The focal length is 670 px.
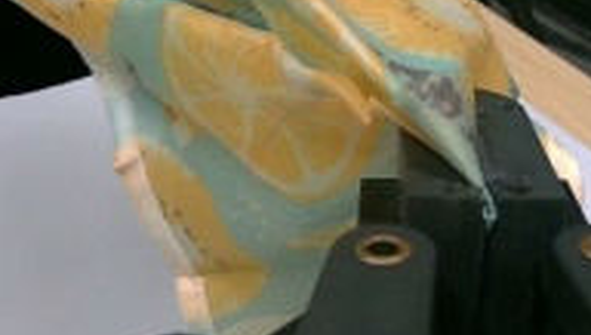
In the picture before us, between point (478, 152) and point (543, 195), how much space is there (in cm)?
1.4

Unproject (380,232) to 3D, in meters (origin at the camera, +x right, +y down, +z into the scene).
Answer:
(0.010, 0.007, 0.076)

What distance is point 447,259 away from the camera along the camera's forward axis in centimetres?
8.2

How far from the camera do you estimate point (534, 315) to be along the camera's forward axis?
0.080m

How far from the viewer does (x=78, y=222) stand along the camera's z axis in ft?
1.381

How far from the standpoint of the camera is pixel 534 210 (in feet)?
0.256

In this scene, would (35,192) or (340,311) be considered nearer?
(340,311)

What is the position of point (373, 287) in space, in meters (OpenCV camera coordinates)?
(0.008, 0.012, 0.068)

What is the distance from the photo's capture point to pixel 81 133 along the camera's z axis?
1.566ft

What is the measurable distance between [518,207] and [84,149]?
0.423 m

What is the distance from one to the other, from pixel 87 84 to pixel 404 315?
48.6 cm

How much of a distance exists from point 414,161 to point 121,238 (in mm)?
342

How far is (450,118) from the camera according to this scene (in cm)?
9.4

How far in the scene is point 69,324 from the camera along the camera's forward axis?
0.371 metres

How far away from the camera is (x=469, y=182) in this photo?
0.084m
